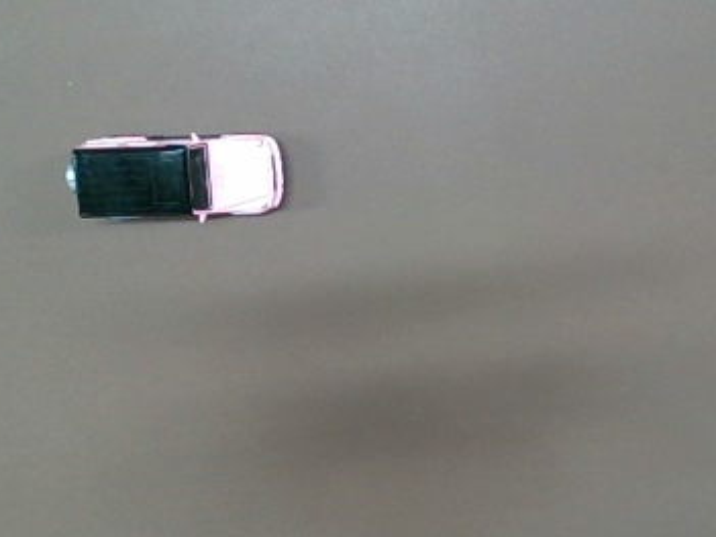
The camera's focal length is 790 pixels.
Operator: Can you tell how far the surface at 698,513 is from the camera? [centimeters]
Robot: 56.7 cm.
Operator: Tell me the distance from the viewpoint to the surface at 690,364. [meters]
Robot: 0.544 m.
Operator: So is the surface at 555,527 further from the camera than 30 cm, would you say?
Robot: Yes.
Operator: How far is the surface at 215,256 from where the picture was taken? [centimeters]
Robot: 55.5 cm.
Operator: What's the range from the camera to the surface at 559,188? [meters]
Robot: 0.526 m.
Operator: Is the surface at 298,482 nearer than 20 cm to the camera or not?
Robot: No.
